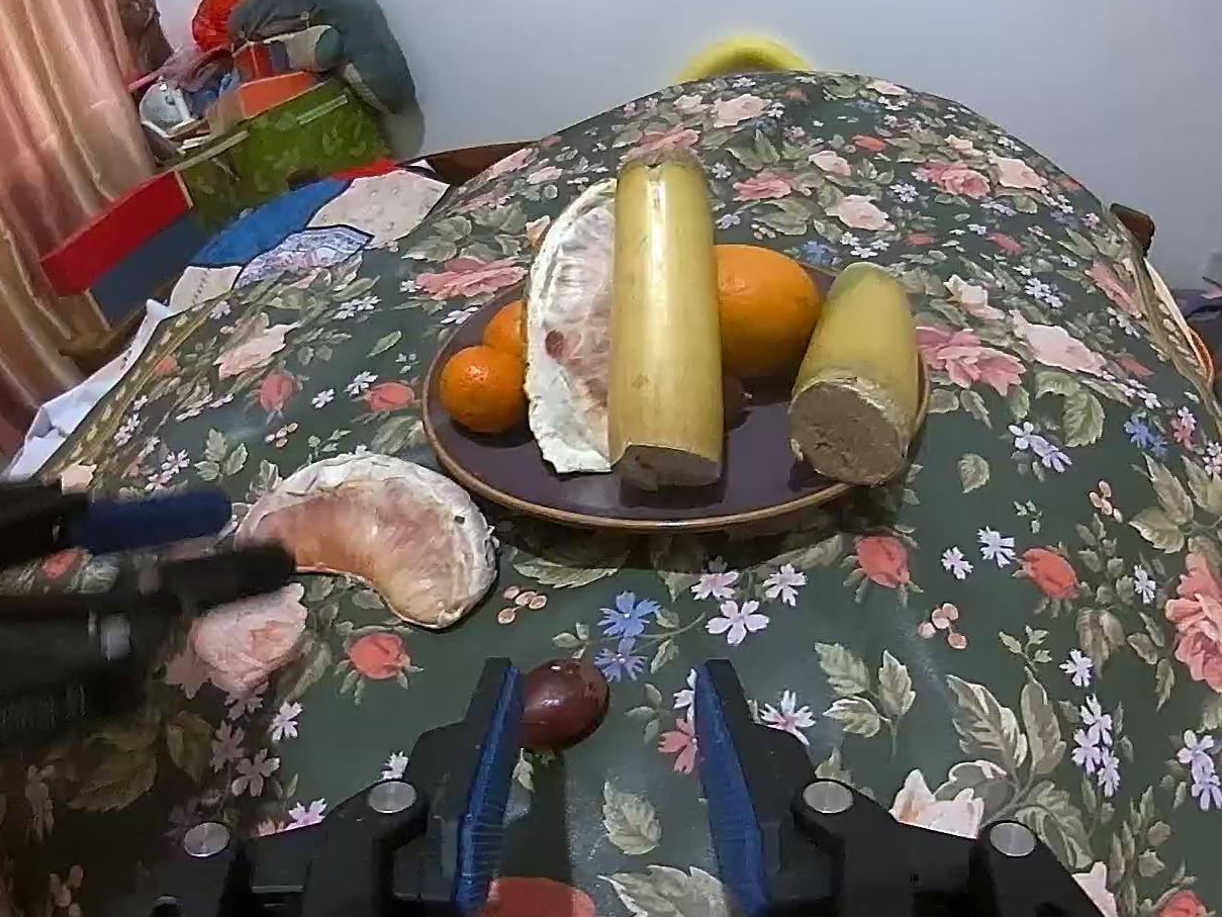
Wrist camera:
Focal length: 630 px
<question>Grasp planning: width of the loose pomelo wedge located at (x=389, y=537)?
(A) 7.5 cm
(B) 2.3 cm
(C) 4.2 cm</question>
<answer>C</answer>
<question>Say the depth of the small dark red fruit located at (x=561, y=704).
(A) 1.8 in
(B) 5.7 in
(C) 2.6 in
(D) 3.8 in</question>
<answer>B</answer>
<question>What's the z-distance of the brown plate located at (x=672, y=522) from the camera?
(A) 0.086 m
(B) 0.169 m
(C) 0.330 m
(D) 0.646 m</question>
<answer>B</answer>
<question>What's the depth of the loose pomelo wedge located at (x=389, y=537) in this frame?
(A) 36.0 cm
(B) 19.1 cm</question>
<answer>B</answer>
